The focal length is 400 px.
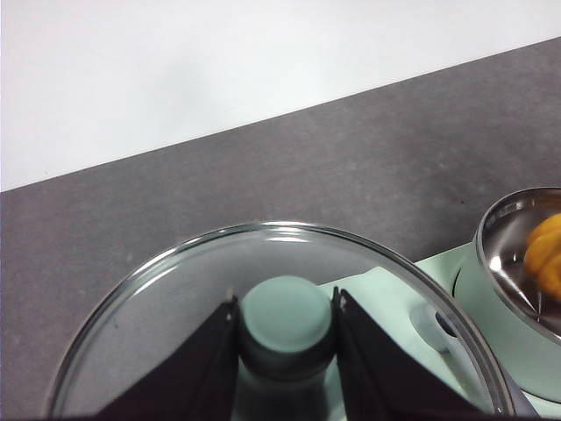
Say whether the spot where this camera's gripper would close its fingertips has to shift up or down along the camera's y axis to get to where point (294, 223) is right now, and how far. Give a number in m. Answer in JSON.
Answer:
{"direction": "up", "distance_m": 0.024}

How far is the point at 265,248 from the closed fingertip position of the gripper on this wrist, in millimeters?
64

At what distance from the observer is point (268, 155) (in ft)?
2.03

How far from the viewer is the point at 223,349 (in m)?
0.10

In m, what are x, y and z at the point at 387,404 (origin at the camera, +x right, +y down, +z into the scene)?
(0.018, 0.035, 0.072)

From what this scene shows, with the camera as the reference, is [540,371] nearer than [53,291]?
Yes

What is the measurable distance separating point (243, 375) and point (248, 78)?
0.56 m

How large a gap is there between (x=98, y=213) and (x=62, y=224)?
1.86 inches

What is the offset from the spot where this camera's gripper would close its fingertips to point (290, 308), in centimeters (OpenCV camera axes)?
(0.0, -0.2, -0.9)

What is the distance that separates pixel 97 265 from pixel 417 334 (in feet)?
1.37

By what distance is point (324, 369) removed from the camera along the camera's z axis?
0.11 metres

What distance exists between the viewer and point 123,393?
0.07 metres

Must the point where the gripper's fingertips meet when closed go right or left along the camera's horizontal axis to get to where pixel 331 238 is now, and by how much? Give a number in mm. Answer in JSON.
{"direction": "right", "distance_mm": 20}

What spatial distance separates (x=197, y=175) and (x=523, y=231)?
1.393ft

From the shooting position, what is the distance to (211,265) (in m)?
0.18

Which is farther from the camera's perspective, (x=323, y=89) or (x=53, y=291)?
(x=323, y=89)

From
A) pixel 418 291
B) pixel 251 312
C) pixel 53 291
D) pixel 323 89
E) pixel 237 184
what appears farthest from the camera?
pixel 323 89

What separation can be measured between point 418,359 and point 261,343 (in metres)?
0.13

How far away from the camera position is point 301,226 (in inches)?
7.56

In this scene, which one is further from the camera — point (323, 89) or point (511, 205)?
point (323, 89)

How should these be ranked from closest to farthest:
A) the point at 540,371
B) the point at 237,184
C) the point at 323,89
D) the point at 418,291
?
the point at 418,291, the point at 540,371, the point at 237,184, the point at 323,89

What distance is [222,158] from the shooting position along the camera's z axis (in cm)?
61.9

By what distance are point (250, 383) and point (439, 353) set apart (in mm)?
125

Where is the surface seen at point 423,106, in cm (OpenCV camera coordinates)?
(23.3, -17.8, 68.0)

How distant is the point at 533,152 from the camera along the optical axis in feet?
1.95

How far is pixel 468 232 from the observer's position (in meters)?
0.50

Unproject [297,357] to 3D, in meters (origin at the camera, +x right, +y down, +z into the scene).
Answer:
(0.003, 0.038, 0.105)
